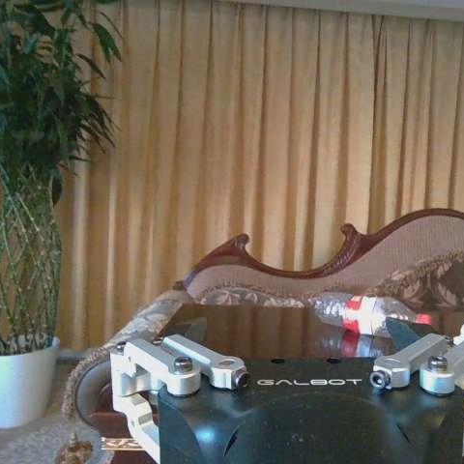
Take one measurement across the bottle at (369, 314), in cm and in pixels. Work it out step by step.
True size ≈ 6.3 cm
Edges: (368, 333), (371, 297)
Size in pixels = sqrt((371 - 368)^2 + (333 - 297)^2) = 36 px
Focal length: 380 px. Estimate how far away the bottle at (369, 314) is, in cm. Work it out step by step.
Depth = focal length * true size / size in pixels = 380 * 6.3 / 36 = 66.5 cm
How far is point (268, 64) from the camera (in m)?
2.458
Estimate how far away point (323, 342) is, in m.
0.616
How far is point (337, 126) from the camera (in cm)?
250.8
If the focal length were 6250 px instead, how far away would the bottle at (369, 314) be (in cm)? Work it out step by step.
Depth = focal length * true size / size in pixels = 6250 * 6.3 / 36 = 1093.8 cm
